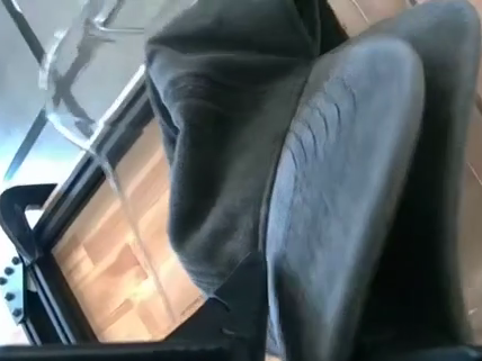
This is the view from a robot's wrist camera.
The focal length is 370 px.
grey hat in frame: Yes.
